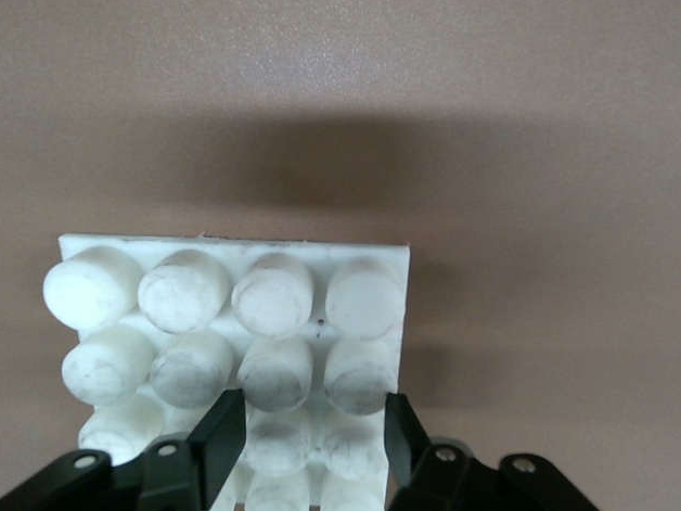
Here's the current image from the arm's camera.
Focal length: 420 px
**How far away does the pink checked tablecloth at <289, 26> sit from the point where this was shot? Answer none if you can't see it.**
none

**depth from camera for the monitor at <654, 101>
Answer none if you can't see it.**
none

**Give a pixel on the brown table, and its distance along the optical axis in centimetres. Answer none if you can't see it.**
<538, 160>, 14.5 centimetres

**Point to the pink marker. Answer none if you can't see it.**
none

